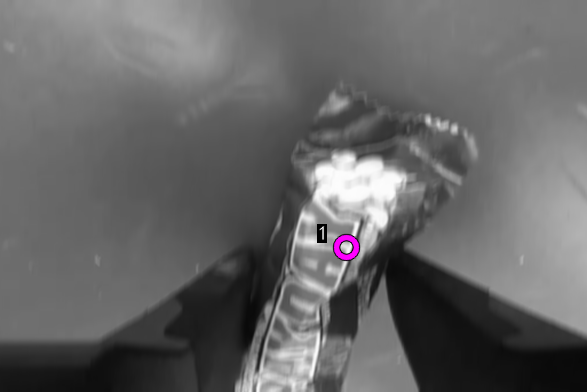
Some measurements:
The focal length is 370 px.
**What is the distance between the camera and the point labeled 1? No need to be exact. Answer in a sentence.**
Looking through the camera, the point labeled 1 is about 3 inches away.

